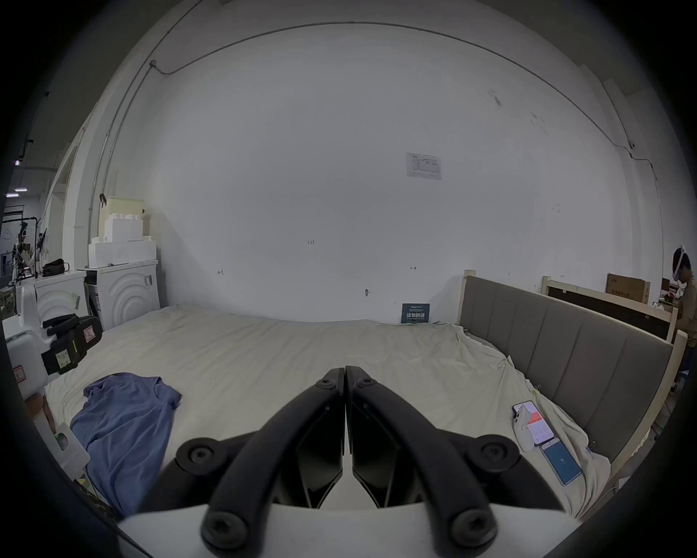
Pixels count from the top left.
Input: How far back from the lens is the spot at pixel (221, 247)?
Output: Somewhere near 120.2 cm.
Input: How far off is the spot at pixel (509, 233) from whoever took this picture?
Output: 111.8 cm from the camera.
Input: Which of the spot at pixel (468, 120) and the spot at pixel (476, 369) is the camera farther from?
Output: That's the spot at pixel (468, 120).
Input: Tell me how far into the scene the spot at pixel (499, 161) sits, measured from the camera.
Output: That's 104.4 cm.
